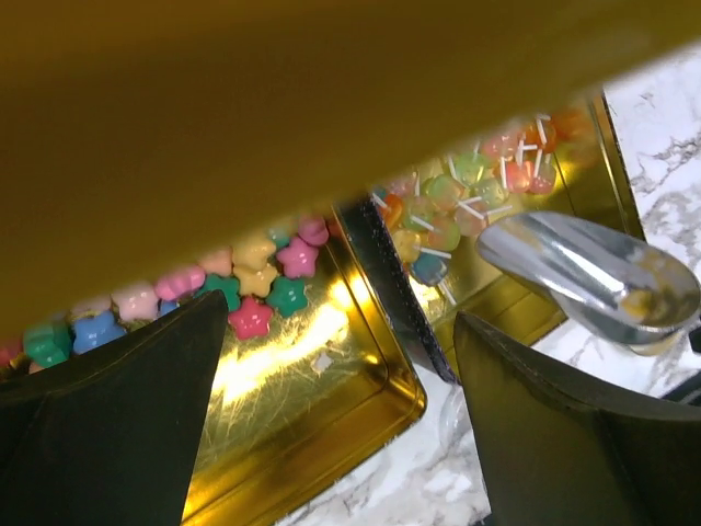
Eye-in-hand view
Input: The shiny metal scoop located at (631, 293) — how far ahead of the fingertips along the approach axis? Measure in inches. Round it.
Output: Along the gripper's pointing direction, the shiny metal scoop located at (631, 293) lies ahead of the fingertips by 2 in.
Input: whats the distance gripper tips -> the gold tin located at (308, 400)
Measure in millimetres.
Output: The straight-line distance between the gripper tips and the gold tin located at (308, 400) is 127 mm.
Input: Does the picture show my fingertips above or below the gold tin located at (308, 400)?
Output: The fingertips appear above the gold tin located at (308, 400) in the picture.
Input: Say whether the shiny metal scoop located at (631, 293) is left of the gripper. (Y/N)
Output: N.
